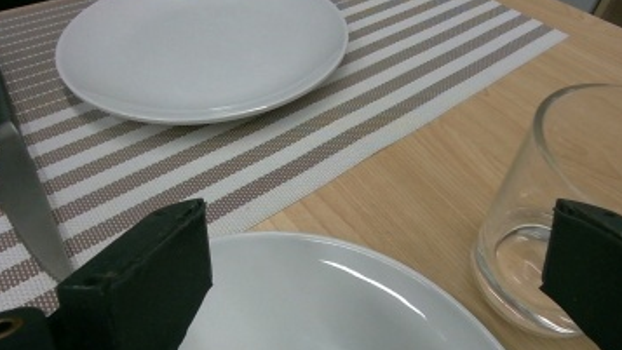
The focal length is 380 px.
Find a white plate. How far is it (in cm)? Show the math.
Pixel: (183, 53)
Endpoints: (56, 52), (344, 52)
Apparent size = 344 - 56 = 288 px
Physical size ~ 19.2 cm
Depth = focal length * physical size / apparent size = 380 * 19.2 / 288 = 25.3 cm
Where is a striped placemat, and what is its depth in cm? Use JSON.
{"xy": [441, 40], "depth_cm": 31.5}
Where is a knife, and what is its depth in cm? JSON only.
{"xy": [13, 176], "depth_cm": 20.3}
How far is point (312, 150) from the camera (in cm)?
22.9
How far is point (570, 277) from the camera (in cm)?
8.4
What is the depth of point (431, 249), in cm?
19.0
